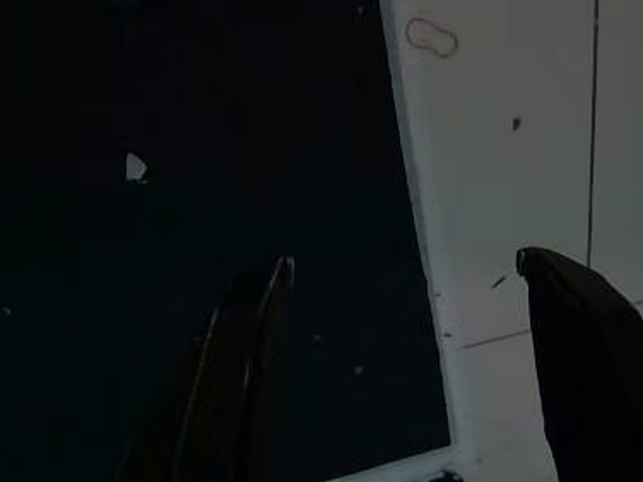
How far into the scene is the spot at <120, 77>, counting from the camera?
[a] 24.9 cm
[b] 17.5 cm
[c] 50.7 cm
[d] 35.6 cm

[c]

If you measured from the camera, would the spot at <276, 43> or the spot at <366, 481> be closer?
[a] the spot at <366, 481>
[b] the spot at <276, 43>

[b]

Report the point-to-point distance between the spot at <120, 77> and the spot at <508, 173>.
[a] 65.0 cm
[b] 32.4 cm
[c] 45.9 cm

[b]

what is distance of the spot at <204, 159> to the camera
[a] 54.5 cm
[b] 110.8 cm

[a]

